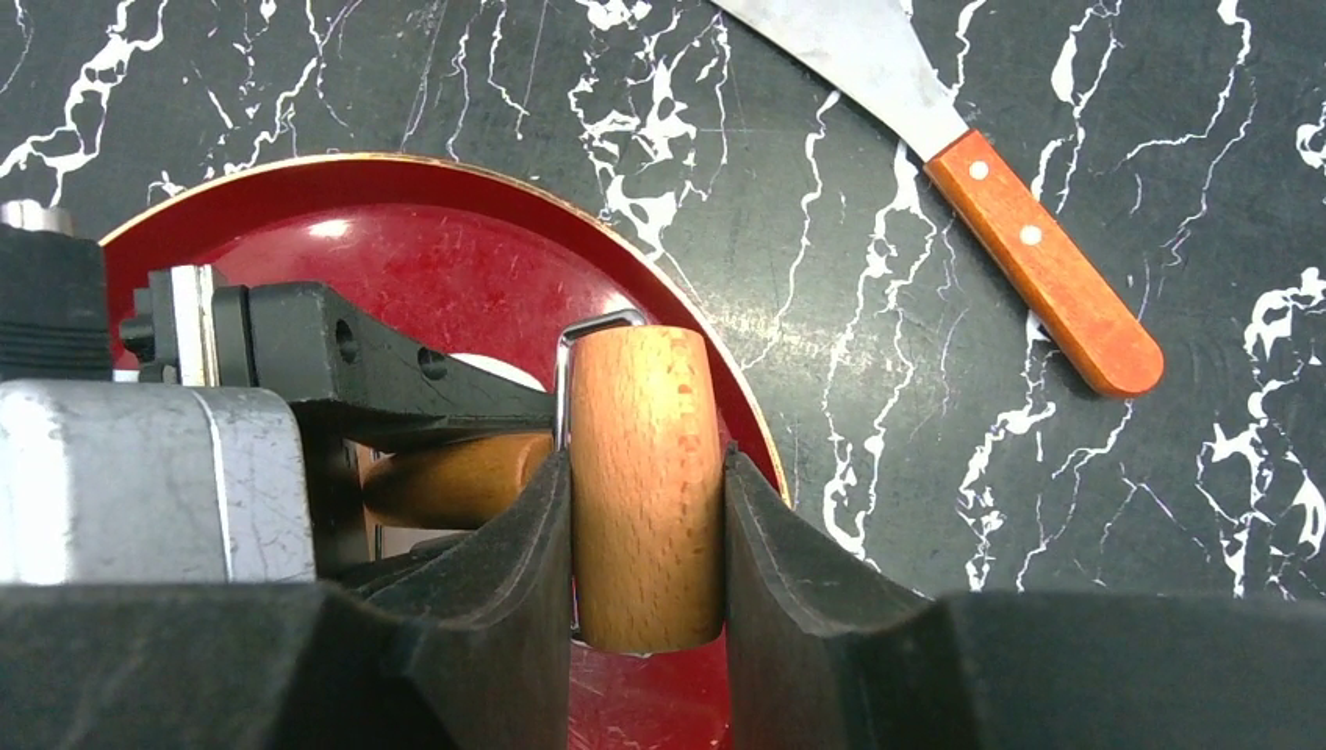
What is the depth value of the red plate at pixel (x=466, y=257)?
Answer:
about 26 centimetres
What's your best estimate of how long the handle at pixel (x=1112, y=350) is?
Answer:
about 11 centimetres
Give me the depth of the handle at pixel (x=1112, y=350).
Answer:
about 24 centimetres
